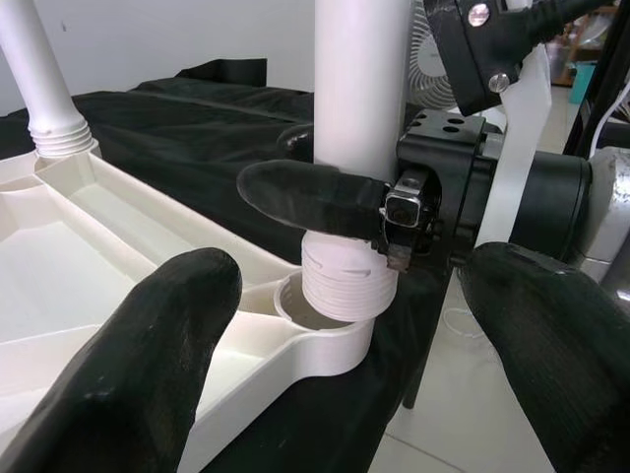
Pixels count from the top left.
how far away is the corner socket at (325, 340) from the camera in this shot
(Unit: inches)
Roughly 8.4 inches.
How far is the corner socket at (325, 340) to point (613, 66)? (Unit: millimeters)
Roughly 831 millimeters.
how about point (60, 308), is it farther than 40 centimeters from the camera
Nope.
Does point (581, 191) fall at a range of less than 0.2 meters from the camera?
Yep.
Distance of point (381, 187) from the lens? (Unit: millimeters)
Roughly 141 millimeters.
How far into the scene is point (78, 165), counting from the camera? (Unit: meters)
Roughly 0.366 meters.
